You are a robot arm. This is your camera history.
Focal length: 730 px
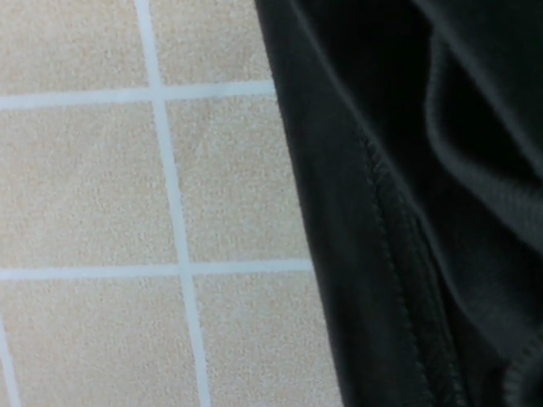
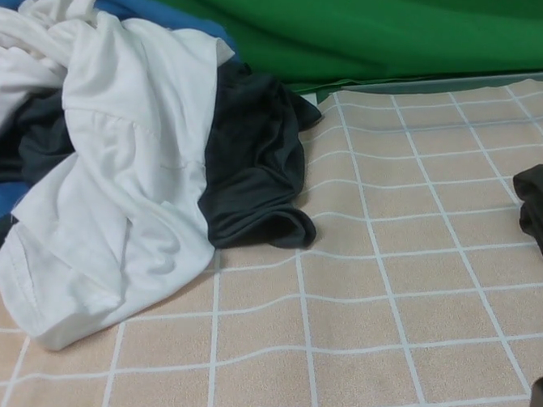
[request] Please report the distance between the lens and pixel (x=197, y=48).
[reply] Maybe 20.0 in.
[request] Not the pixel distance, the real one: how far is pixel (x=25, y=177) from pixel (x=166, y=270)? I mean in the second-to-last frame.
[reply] Somewhere around 1.4 in.
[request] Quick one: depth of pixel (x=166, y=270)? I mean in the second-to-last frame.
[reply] That's 6.5 in.
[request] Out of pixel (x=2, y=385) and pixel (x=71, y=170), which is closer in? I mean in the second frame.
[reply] Pixel (x=2, y=385), I think.
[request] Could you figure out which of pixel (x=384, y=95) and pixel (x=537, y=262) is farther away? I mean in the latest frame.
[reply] The more distant is pixel (x=384, y=95).
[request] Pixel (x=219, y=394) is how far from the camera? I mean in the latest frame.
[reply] About 12.9 in.
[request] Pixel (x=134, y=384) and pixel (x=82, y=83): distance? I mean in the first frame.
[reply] It's about 2.9 in.
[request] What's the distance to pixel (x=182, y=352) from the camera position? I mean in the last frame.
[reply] About 13.9 in from the camera.
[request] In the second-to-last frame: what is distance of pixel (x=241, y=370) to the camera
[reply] The depth is 6.7 in.
